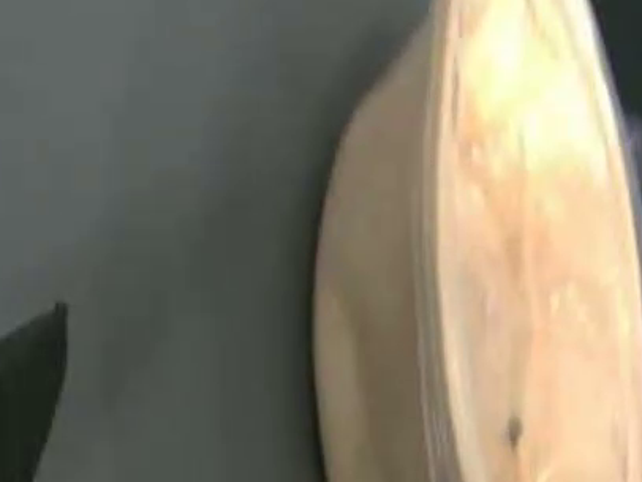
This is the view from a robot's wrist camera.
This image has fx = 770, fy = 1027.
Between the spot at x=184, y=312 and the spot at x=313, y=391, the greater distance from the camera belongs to the spot at x=313, y=391.
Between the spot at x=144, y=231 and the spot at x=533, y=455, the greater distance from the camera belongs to the spot at x=533, y=455.
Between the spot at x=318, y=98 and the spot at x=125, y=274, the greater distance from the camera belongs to the spot at x=318, y=98.
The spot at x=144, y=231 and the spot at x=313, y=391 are 6.6 centimeters apart.
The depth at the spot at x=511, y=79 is 28.6 centimeters.
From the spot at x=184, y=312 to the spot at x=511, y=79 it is 15.0 centimeters.
